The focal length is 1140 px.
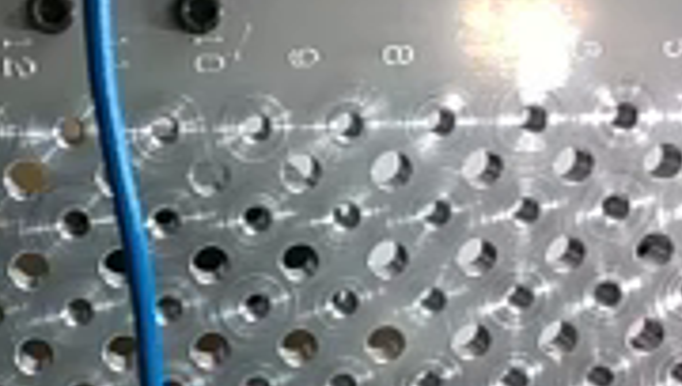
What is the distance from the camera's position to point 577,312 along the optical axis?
0.27 metres

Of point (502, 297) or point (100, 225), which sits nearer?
point (100, 225)

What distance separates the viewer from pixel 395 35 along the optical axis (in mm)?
250

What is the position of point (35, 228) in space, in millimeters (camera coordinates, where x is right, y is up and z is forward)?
(-66, -7, 242)

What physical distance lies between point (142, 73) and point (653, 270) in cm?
12.4

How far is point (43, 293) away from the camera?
245 millimetres

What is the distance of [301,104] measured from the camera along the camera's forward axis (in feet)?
0.82

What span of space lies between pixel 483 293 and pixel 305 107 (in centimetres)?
6.0

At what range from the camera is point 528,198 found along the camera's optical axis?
0.868ft

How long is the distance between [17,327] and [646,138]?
0.14 metres

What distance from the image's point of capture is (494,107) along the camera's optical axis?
258 millimetres

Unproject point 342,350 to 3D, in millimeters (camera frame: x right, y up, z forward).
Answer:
(1, -36, 261)

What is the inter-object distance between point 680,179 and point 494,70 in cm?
5.0

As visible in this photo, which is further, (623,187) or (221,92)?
(623,187)

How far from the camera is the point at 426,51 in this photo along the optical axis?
0.25 metres

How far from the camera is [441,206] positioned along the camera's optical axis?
0.861 feet

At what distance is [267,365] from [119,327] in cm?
3.5

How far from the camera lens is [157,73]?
24.2cm

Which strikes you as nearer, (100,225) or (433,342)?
(100,225)

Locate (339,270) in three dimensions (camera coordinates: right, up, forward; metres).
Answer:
(0.000, -0.017, 0.258)

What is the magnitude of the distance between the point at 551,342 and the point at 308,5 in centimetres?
9.7
